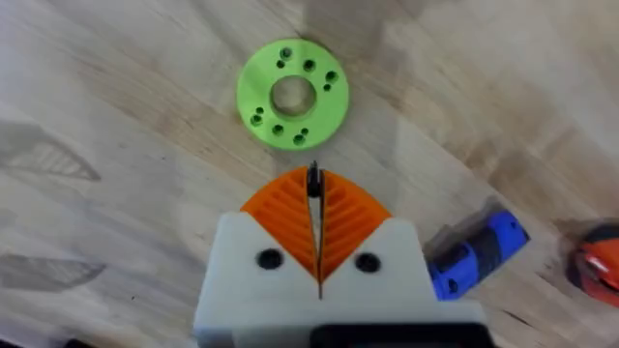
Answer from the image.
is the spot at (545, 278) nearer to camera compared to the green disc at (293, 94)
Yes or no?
no
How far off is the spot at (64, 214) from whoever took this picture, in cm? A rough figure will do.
Approximately 33cm.
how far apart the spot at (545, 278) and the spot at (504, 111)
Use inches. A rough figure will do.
Roughly 9in.
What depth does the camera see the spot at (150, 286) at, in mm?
Somewhere near 372mm.
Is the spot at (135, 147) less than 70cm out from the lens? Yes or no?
yes
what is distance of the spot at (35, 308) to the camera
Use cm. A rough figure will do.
The depth is 37cm.
